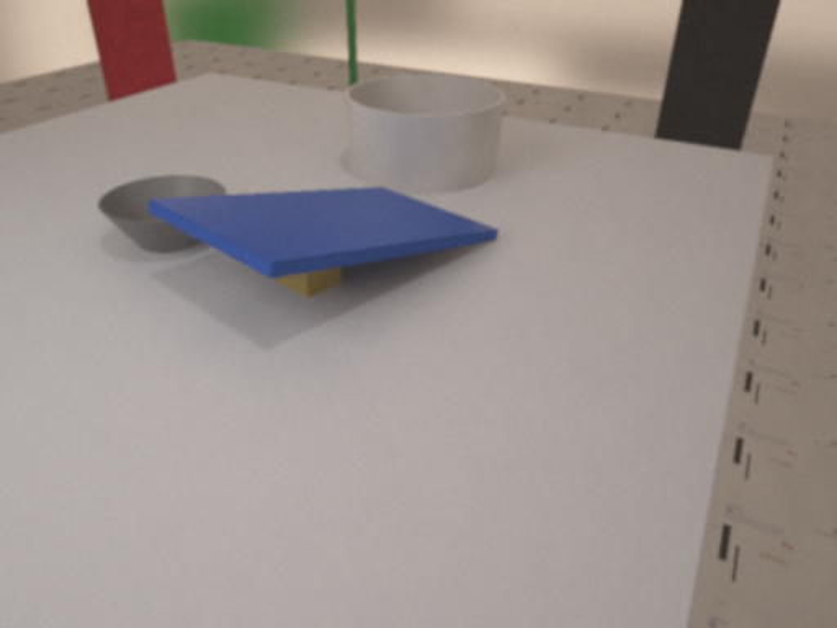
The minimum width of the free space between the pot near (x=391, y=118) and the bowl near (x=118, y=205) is 0.161 metres.
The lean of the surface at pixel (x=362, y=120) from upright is 1°.
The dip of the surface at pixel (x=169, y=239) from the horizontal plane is 58°.
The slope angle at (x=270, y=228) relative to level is 14°.
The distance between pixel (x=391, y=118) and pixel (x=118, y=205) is 0.265 metres.
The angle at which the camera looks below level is 32°.
